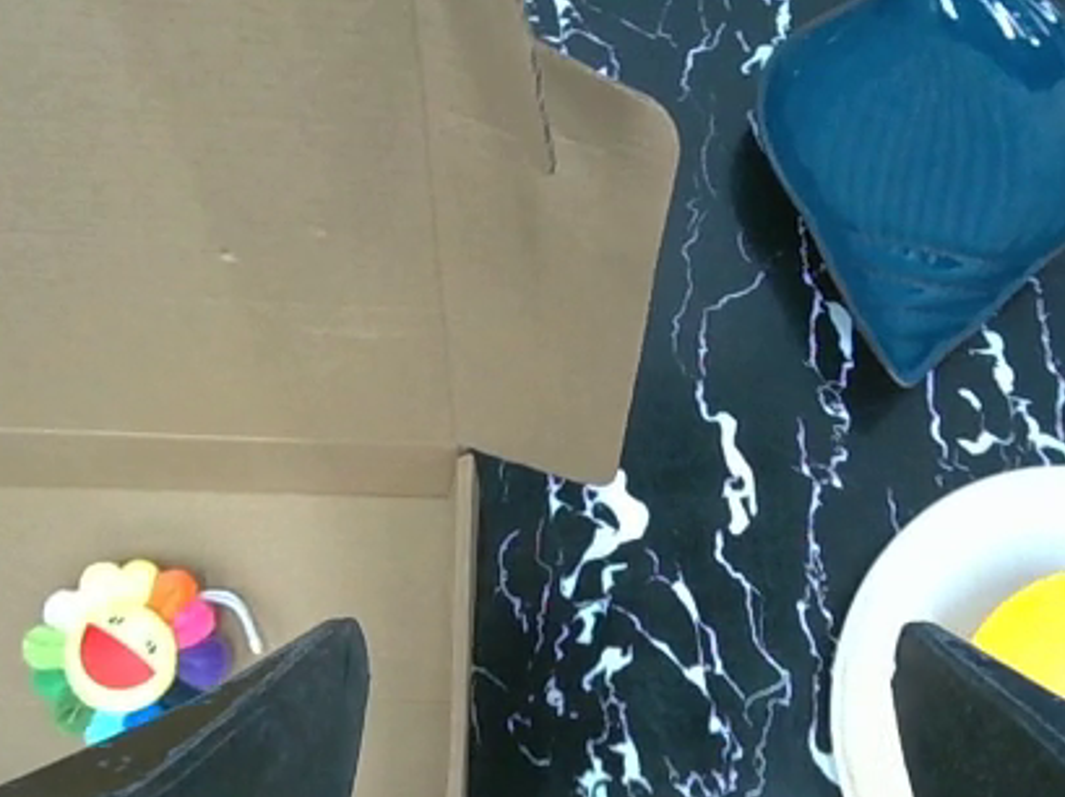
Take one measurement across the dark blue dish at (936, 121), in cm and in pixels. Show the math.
Real size ≈ 14.6 cm
Edges: (837, 10), (1036, 268)
Apparent size = √((1036 − 837)² + (268 − 10)²) = 326 px
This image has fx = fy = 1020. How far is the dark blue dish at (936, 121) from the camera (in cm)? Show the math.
Depth = focal length × real size / apparent size = 1020 × 14.6 / 326 = 45.7 cm
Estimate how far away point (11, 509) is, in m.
0.394
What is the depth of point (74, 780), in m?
0.087
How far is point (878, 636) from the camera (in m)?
0.404
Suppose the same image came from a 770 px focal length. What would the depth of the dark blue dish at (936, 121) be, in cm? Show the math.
Depth = focal length × real size / apparent size = 770 × 14.6 / 326 = 34.5 cm
